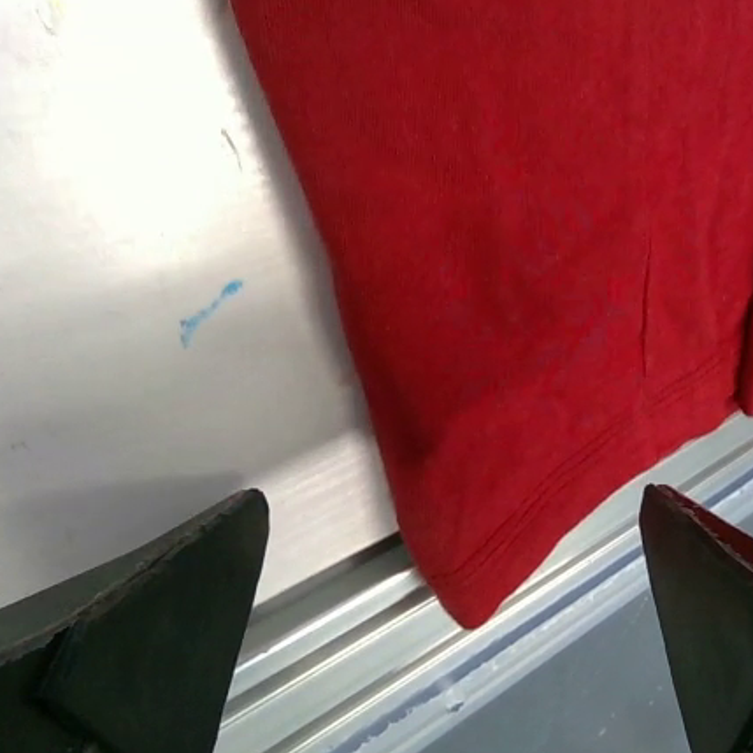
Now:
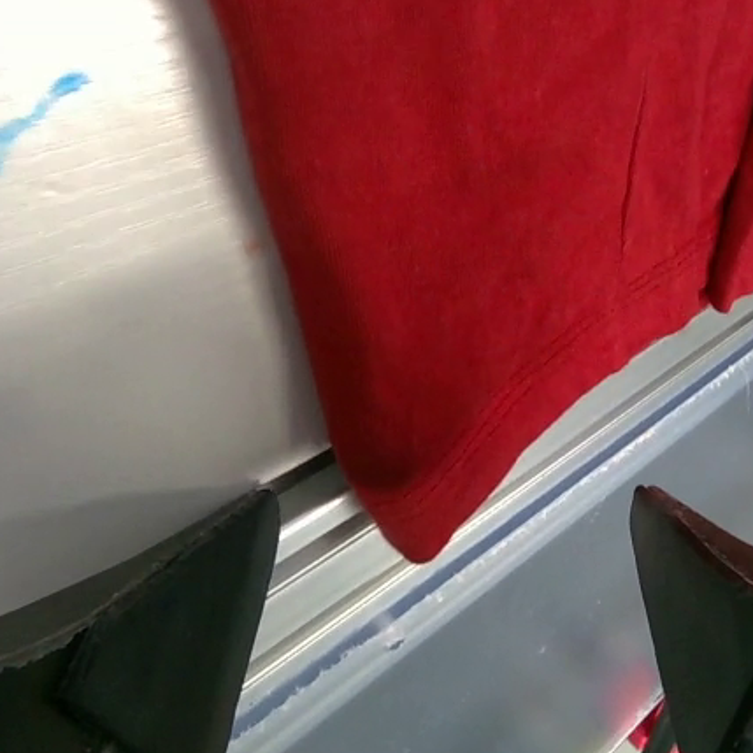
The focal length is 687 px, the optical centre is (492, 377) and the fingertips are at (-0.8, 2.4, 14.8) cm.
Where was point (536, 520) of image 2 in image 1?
[584, 601]
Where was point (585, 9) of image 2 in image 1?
[592, 197]
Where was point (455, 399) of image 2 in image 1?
[499, 493]
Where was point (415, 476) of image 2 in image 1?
[464, 555]
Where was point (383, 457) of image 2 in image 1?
[437, 538]
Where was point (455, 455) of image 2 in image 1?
[499, 538]
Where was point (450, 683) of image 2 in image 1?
out of view
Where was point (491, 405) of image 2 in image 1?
[531, 497]
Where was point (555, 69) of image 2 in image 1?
[570, 240]
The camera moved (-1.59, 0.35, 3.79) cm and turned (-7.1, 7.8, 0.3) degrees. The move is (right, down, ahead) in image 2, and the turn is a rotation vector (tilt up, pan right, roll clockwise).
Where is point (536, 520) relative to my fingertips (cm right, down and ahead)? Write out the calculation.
In image 1: (584, 601)
Lens distortion: small
Without the rotation = (584, 601) rotated by (7.1, -7.8, -0.3) degrees = (489, 508)
Disparity in x = 489 - 536 = -47 px
Pixels from centre = 489 - 492 = -3 px
Depth = (focal length * move right - pixels from centre * move ahead) / disparity = (687 * (-1.59) - (-3) * 3.79) / (-47) = (-1092.33 - (-11.37)) / (-47) = -1080.96 / (-47) = 23.0 cm
Right of the camera = (x - centre x) * depth / focal length = (536 - 492) * 23.0 / 687 = 1.5 cm
Down from the camera = (y - centre y) * depth / focal length = (520 - 377) * 23.0 / 687 = 4.8 cm
From the fingertips = (right, down, depth) - fingertips = (1.5, 4.8, 23.0) - (-0.8, 2.4, 14.8) = (2.3, 2.4, 8.2) cm
Between the fingers? no
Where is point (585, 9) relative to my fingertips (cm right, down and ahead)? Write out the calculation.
In image 1: (592, 197)
Lens distortion: small
Without the rotation = (592, 197) rotated by (7.1, -7.8, -0.3) degrees = (499, 105)
Disparity in y = 105 - 9 = 96 px
Pixels from centre = 105 - 377 = -272 px
Depth = (focal length * move down - pixels from centre * move ahead) / disparity = (687 * 0.35 - (-272) * 3.79) / 96 = (240.45 - (-1030.88)) / 96 = 1271.33 / 96 = 13.2 cm
Right of the camera = (x - centre x) * depth / focal length = (585 - 492) * 13.2 / 687 = 1.8 cm
Down from the camera = (y - centre y) * depth / focal length = (9 - 377) * 13.2 / 687 = -7.1 cm
From the fingertips = (right, down, depth) - fingertips = (1.8, -7.1, 13.2) - (-0.8, 2.4, 14.8) = (2.6, -9.5, -1.6) cm
Between the fingers? no
